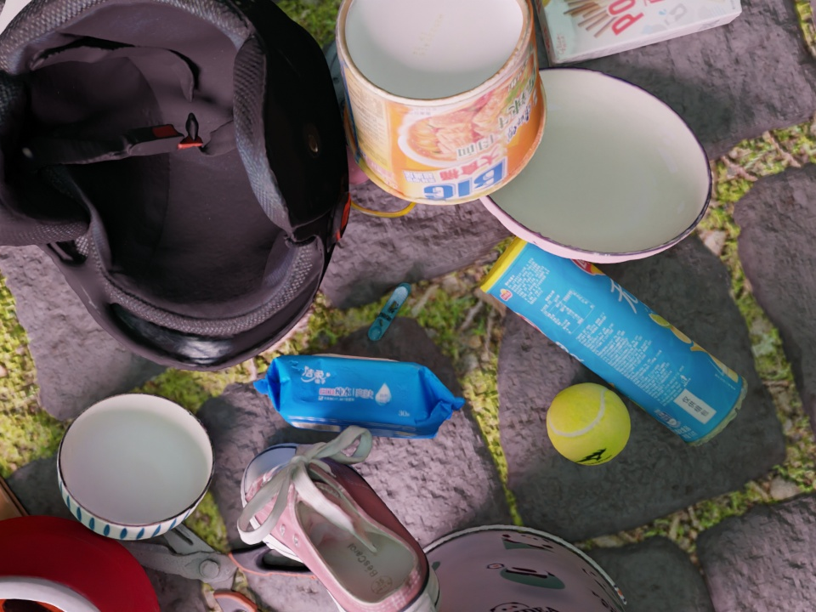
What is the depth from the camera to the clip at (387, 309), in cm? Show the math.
Opposite edges: (407, 283), (370, 340)
True span parallel to the image plane ≈ 5.7 cm
Span in the image = √((407 − 370)² + (340 − 283)²) = 68 px
Focal length ≈ 780 px
Distance from the camera = focal length × true span / span in the image = 780 × 5.7 / 68 = 65.4 cm
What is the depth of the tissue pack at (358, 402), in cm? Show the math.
Opposite edges: (254, 386), (464, 403)
True span parallel to the image plane ≈ 16.6 cm
Span in the image = √((464 − 254)² + (403 − 386)²) = 211 px
Distance from the camera = focal length × true span / span in the image = 780 × 16.6 / 211 = 61.4 cm
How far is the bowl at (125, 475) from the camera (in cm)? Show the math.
Opposite edges: (56, 466), (213, 466)
True span parallel to the image plane ≈ 12.5 cm
Span in the image = 213 − 56 = 157 px
Distance from the camera = focal length × true span / span in the image = 780 × 12.5 / 157 = 62.1 cm
